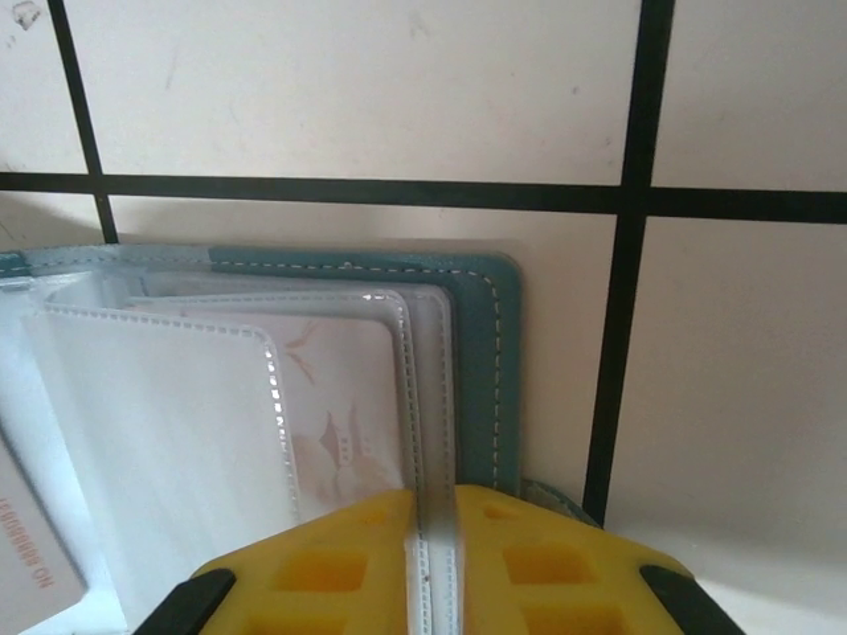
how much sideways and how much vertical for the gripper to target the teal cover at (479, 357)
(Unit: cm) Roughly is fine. Right 1 centimetre; up 3 centimetres.
